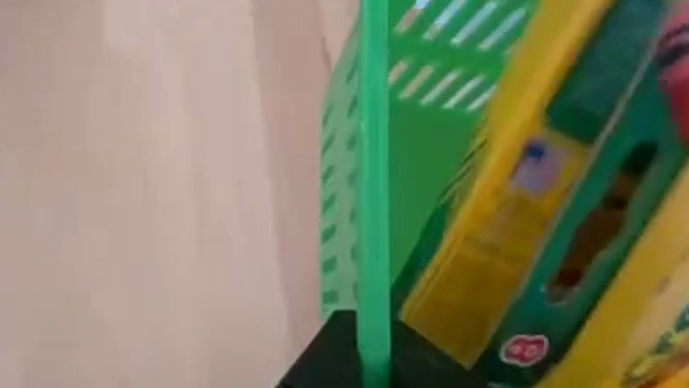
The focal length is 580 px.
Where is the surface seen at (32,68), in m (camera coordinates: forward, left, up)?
(0.339, 0.186, 0.075)

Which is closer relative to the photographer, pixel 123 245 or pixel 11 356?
pixel 11 356

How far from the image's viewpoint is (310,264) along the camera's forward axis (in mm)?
348

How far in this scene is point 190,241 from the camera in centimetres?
32.9

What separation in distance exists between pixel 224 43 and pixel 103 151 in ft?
0.367

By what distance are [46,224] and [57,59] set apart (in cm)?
10.6

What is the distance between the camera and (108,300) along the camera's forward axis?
0.988 feet

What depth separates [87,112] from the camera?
339 millimetres

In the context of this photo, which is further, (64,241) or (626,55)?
(64,241)

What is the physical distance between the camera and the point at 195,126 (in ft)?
1.177

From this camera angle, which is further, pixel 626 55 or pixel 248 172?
pixel 248 172

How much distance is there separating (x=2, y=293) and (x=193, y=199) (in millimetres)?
114

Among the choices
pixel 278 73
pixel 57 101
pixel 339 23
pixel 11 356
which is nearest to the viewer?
pixel 11 356

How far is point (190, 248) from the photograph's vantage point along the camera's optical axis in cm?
32.7

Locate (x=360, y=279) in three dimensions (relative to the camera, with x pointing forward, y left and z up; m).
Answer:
(0.098, -0.003, -0.015)

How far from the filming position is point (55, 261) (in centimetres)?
30.0

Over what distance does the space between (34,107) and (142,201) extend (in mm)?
84

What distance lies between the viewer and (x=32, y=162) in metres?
0.317

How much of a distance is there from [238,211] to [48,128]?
0.119 metres

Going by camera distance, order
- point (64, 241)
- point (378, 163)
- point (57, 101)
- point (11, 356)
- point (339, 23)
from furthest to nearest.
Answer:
point (339, 23), point (57, 101), point (64, 241), point (11, 356), point (378, 163)

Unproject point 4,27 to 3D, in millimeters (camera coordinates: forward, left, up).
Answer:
(343, 205, 100)

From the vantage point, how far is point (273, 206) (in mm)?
355

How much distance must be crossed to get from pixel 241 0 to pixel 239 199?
149 mm
